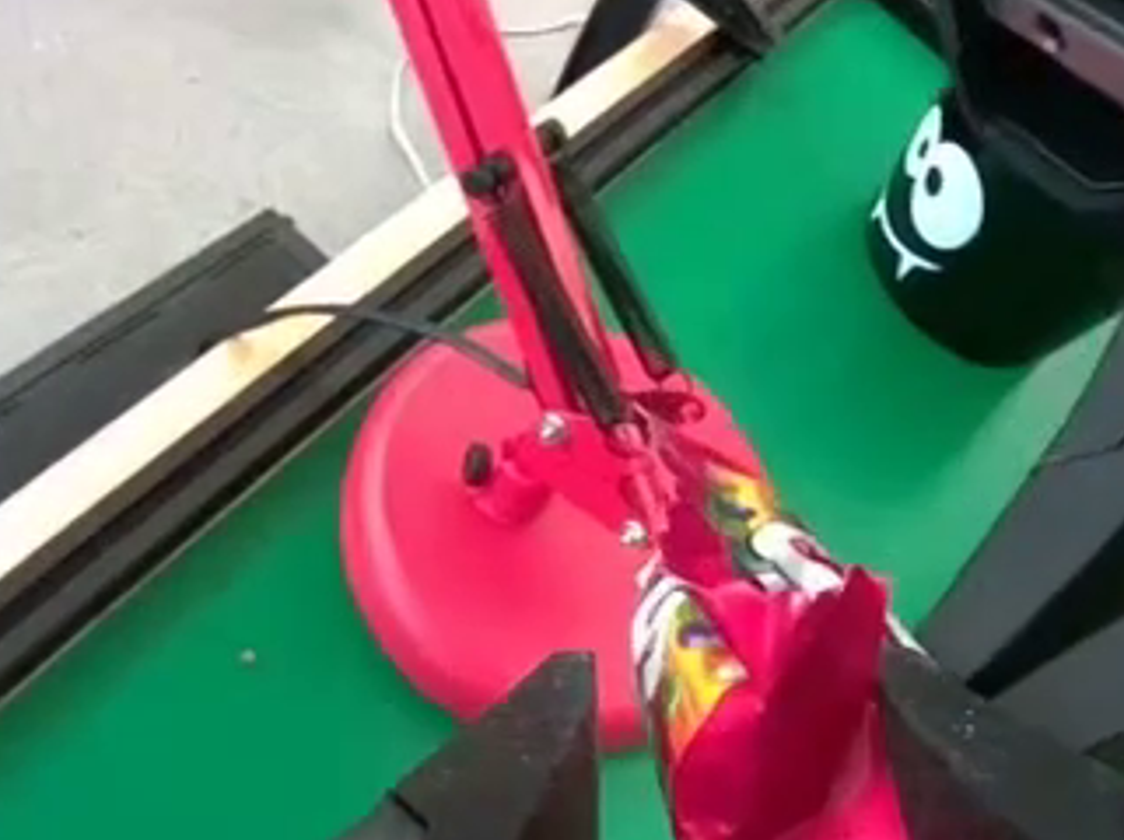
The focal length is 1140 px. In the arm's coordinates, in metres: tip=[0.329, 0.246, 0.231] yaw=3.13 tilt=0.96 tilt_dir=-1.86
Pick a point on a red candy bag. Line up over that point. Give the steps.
Red candy bag: pixel (765, 621)
Going straight down, the gripper lands at: (734, 702)
Gap right in the image ≈ -0.001 m
Gap up in the image ≈ 0.003 m
Image right, in the arm's axes = (cos(yaw), sin(yaw)) = (cos(3.13), sin(3.13)) = (-1.000, 0.012)
Image up, in the arm's axes = (-sin(yaw), cos(yaw)) = (-0.012, -1.000)
Move = gap right * image right + gap up * image up = -0.001 * (-1.000, 0.012) + 0.003 * (-0.012, -1.000) = (0.001, -0.003) m
New position = tip + move = (0.329, 0.246) + (0.001, -0.003) = (0.330, 0.243) m
Distance to move = sqrt(0.001^2 + (-0.003)^2) = 0.003 m
Already lined up (within 0.02 m)? 0.003 < 0.02, so yes
